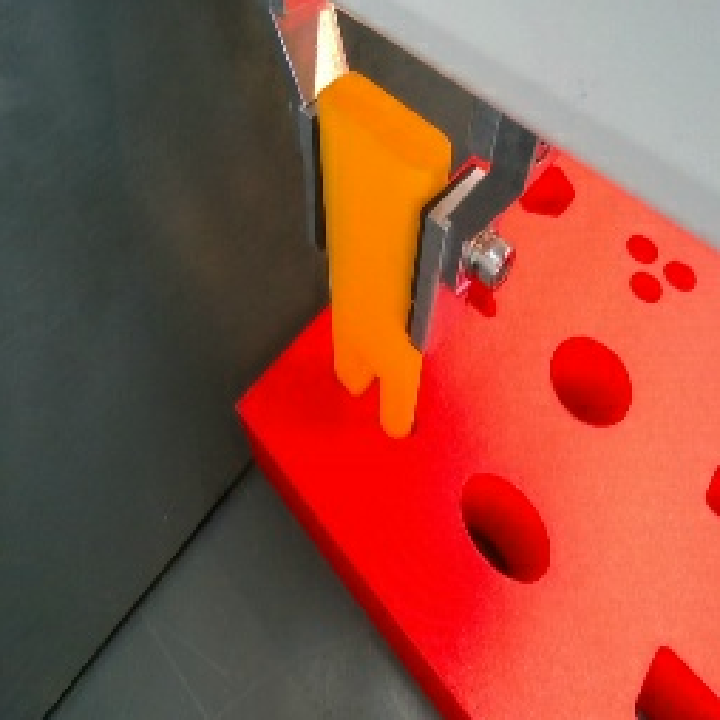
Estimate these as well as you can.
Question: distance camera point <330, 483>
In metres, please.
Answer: ~0.181 m

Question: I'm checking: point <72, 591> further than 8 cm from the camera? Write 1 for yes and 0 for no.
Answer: 1

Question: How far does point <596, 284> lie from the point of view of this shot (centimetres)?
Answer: ~22.3 cm

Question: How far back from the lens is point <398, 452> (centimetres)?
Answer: ~18.6 cm

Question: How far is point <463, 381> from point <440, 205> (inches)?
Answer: ~4.1 in

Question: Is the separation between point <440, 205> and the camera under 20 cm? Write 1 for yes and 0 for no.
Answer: 1

